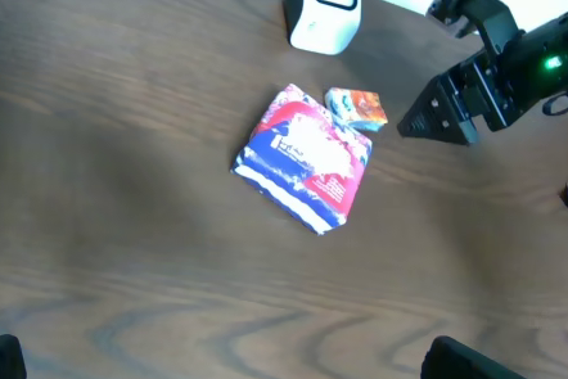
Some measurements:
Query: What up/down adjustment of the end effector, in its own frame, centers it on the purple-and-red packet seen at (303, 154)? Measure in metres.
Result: down by 0.071
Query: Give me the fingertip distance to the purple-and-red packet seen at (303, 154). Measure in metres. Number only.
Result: 0.376
